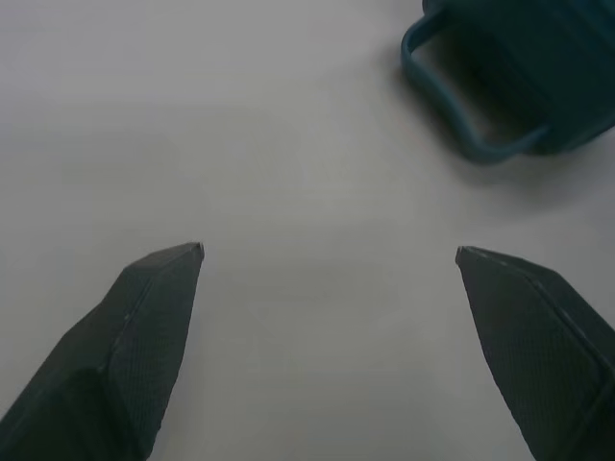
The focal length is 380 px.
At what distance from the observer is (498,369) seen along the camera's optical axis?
0.080 meters

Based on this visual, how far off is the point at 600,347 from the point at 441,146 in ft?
0.366

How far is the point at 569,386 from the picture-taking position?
0.202 ft

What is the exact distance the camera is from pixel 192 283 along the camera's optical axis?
3.68 inches

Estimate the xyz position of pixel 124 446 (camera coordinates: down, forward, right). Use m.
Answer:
(0.035, 0.061, -0.030)

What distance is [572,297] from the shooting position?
0.068 m

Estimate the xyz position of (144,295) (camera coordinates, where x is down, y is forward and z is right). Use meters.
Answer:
(0.011, 0.067, -0.029)

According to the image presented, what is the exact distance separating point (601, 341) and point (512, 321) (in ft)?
0.058

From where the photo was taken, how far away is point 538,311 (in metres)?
0.069

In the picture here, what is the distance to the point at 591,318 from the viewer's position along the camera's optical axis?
0.208ft

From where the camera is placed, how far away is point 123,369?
0.060 metres

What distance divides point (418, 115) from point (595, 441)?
131 millimetres

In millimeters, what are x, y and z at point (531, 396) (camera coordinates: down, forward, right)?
(31, 70, 42)

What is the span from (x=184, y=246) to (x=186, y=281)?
0.010 m

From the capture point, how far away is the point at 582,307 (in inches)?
2.58

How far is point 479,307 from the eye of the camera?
0.294 feet
